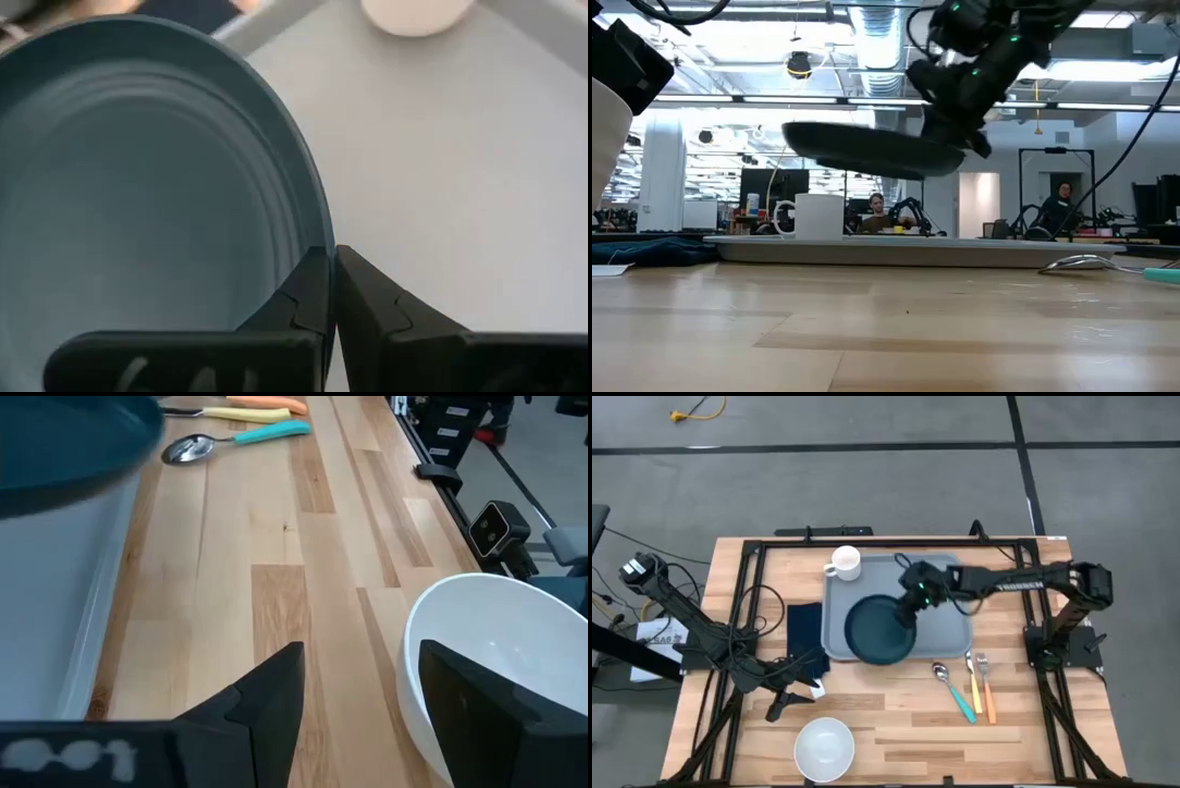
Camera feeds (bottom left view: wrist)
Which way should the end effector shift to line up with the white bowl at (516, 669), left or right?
I'm going with right.
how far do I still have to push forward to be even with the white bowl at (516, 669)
Looks like 5.0 in.
